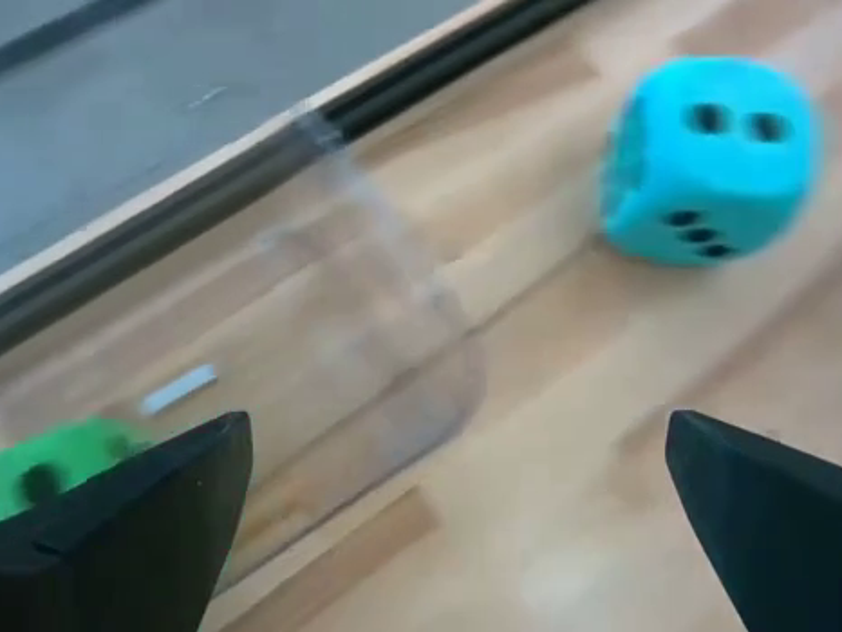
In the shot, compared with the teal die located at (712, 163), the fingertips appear lower.
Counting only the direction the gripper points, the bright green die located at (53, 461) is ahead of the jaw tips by 92 millimetres.
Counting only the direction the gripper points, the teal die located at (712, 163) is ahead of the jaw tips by 182 millimetres.
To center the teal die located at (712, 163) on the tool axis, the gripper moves 129 millimetres to the right and 36 millimetres up.
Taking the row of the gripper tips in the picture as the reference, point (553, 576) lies below it.
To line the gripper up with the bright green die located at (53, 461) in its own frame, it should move 145 millimetres to the left and 66 millimetres down.
